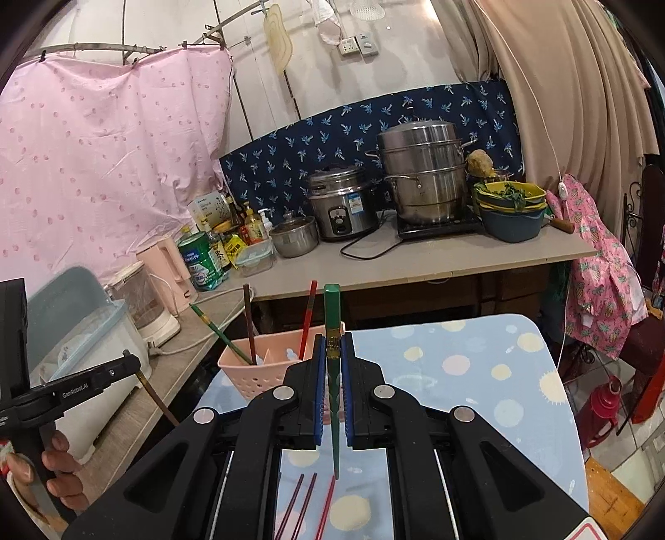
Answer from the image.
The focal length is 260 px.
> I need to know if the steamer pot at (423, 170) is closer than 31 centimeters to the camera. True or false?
false
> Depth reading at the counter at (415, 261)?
about 67.9 centimeters
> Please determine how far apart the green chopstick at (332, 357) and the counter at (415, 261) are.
about 61.7 centimeters
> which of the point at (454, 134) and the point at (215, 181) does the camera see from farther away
the point at (215, 181)
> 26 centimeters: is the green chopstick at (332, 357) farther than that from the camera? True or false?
false
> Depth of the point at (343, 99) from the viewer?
about 100.3 centimeters
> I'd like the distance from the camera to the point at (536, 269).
about 63.0 centimeters
